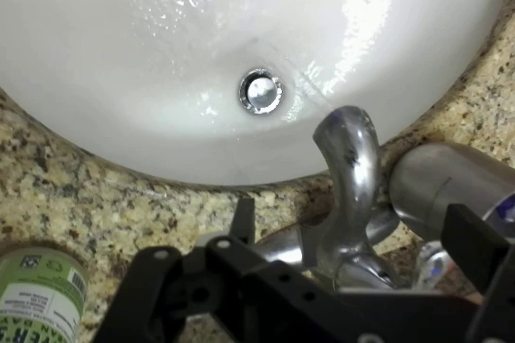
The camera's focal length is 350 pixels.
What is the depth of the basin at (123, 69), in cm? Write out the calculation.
True span: about 35.3 cm
Opposite edges: (6, 92), (444, 92)
Span in the image = 444 - 6 = 438 px
Distance = focal length * true span / span in the image = 350 * 35.3 / 438 = 28.2 cm
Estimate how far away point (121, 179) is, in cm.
25.6
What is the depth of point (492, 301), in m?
0.083
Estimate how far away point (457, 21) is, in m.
0.325
